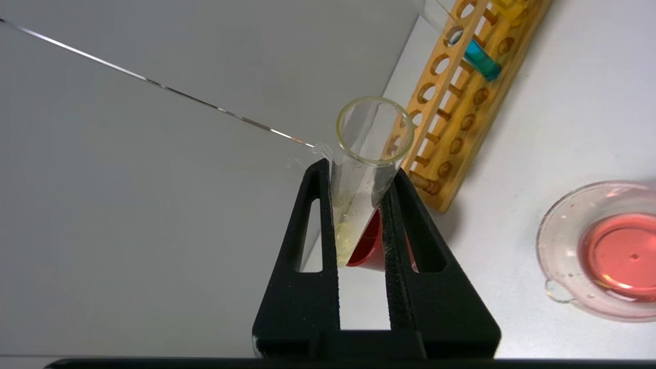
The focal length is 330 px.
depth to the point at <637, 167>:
24.6 cm
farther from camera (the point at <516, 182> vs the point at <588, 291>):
the point at <516, 182>
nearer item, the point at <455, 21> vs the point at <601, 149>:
the point at <601, 149>
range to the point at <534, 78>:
33.2 cm
